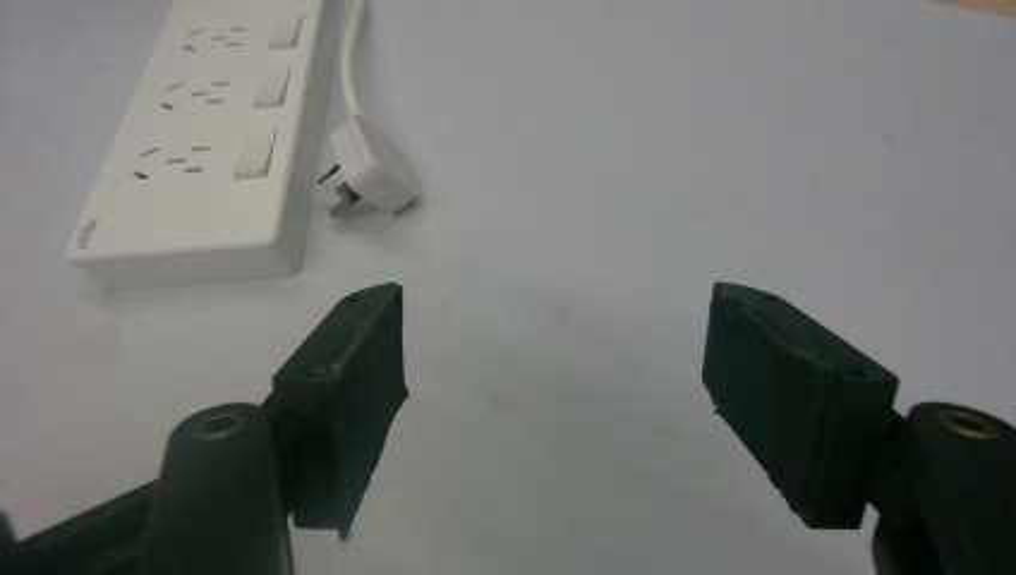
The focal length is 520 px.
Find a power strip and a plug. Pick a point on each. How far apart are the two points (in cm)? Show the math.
Power strip: at (195, 214), depth ≈ 21.3 cm
Plug: at (382, 185), depth ≈ 21.8 cm
Gap across the image ≈ 7.7 cm
Depth gap = 21.8 - 21.3 = 0.5 cm
Total distance = √(gap across the image² + depth gap²) = √(7.7² + 0.5²) = 7.7 cm
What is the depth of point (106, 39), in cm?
31.9
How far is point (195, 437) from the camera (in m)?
0.07
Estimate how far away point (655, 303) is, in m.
0.21
